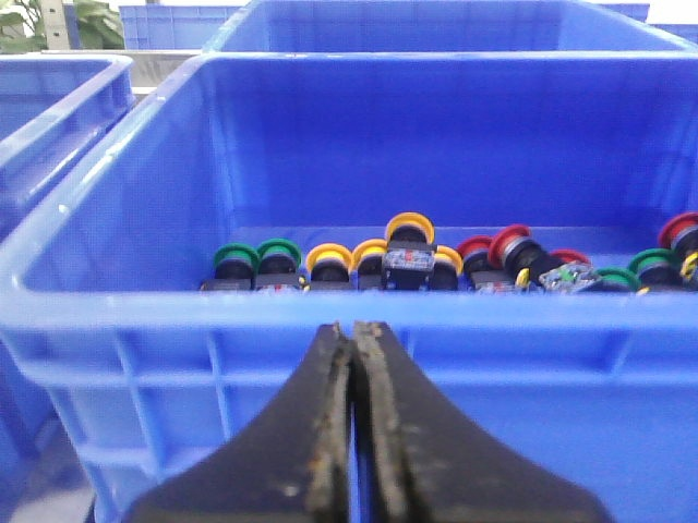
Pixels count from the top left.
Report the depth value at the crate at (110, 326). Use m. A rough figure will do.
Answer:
0.17 m.
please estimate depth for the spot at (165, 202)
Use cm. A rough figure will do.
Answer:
33 cm.
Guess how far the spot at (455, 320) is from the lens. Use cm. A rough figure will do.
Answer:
16 cm.
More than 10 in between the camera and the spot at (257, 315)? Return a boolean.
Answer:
False
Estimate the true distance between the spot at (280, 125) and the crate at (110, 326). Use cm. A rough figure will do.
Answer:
31 cm.
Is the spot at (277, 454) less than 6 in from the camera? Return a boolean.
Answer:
True
